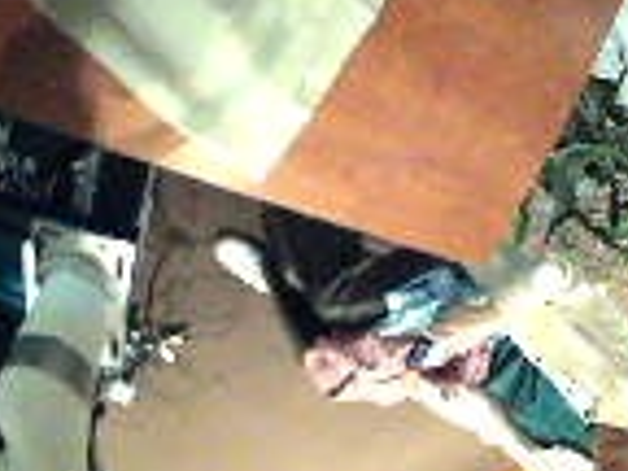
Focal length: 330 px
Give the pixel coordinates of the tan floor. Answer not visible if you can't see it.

<268, 429>

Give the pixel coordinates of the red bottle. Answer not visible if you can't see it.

not visible

